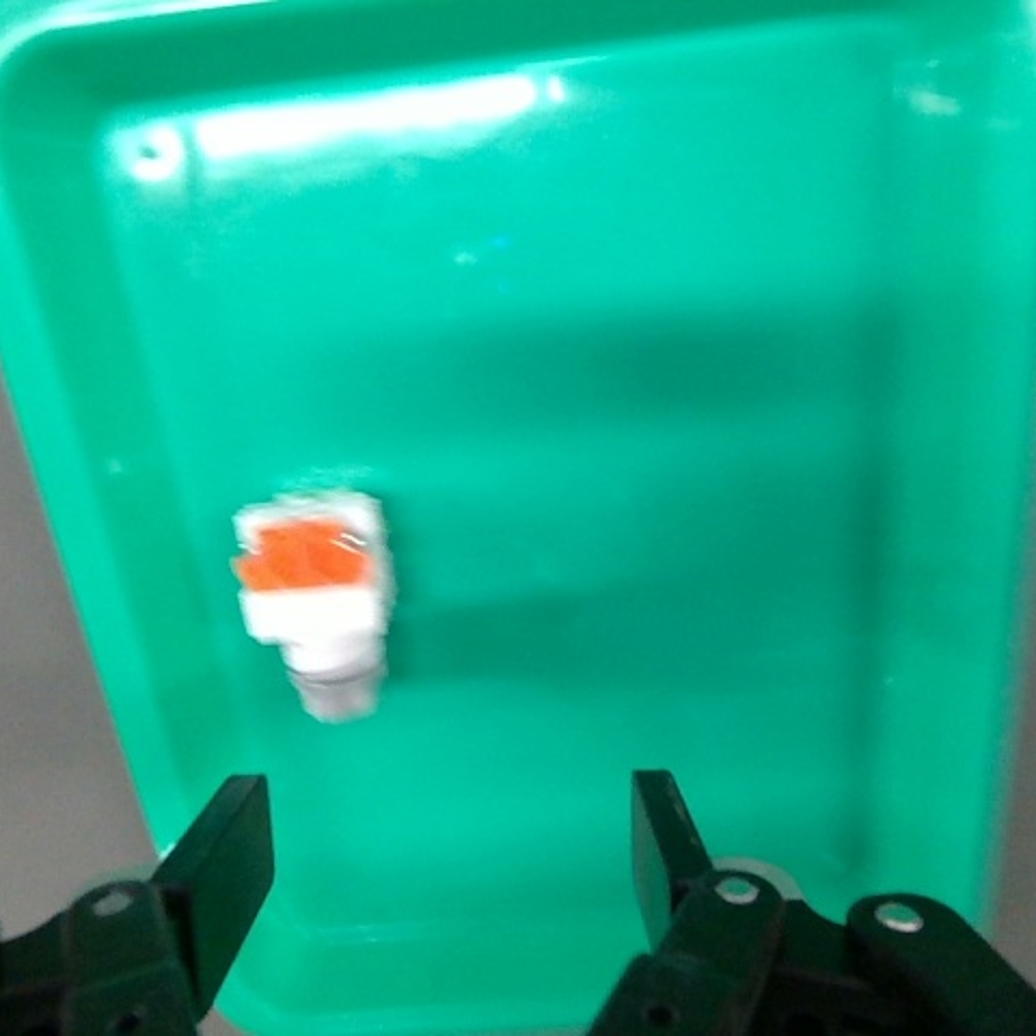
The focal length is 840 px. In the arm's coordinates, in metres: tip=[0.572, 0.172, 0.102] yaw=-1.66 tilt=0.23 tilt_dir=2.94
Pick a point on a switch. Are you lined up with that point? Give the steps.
Switch: pixel (316, 594)
Going straight down, the gripper lands at: (480, 618)
Error right in the picture ≈ -0.043 m
Error up in the picture ≈ 0.022 m
Picture right, in the arm's axes = (cos(yaw), sin(yaw)) = (cos(-1.66), sin(-1.66)) = (-0.089, -0.996)
Picture up, in the arm's axes = (-sin(yaw), cos(yaw)) = (0.996, -0.089)
Move = error right × picture right + error up × picture up = -0.043 × (-0.089, -0.996) + 0.022 × (0.996, -0.089) = (0.026, 0.041) m
Target = tip + move = (0.572, 0.172) + (0.026, 0.041) = (0.598, 0.213) m
Length of the move = √(0.026² + 0.041²) = 0.049 m
Lined up (within 0.02 m)? 0.049 ≥ 0.02, so no
